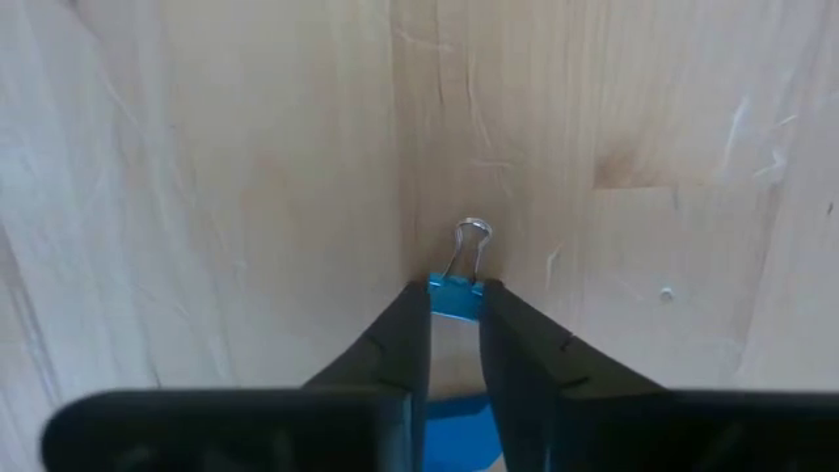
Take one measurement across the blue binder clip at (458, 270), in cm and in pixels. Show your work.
Actual span ~ 2.5 cm
Endpoints: (451, 317), (466, 219)
Span in the image = sqrt((466 - 451)**2 + (317 - 219)**2) = 99 px
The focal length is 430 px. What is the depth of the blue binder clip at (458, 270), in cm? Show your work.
Distance from the camera = focal length * actual span / span in the image = 430 * 2.5 / 99 = 10.9 cm
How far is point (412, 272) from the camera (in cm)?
10.4
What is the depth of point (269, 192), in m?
0.097
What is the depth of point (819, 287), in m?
0.111
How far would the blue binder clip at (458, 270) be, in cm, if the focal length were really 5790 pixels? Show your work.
Distance from the camera = focal length * actual span / span in the image = 5790 * 2.5 / 99 = 146.2 cm
